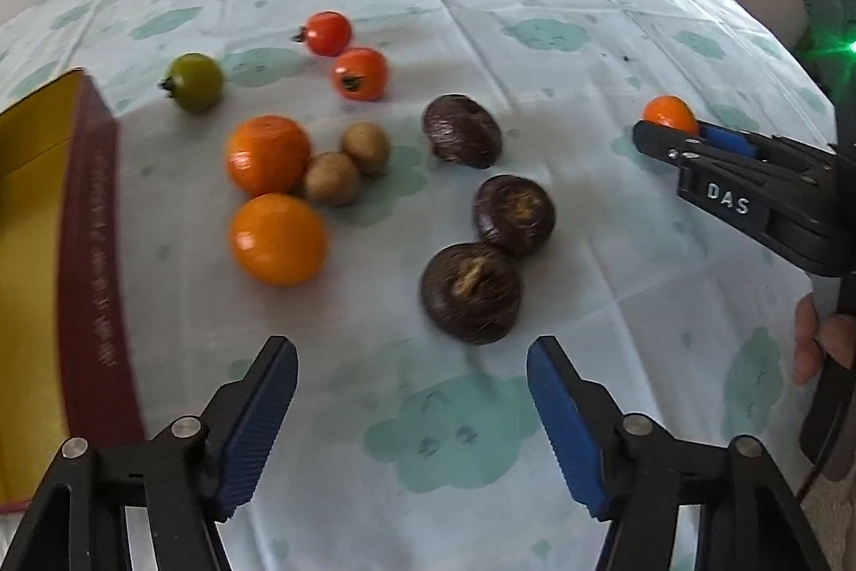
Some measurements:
To bring the dark brown round fruit at (471, 286) to the green tomato at (193, 82), is the motion to the right or to the left in the image?
left
Is the dark brown round fruit at (471, 286) narrow enough for a 0.06 m grip? Reply YES or NO.
YES
Which direction in the image, down or up, should the green tomato at (193, 82) be moved toward the dark brown round fruit at (471, 286)?
down
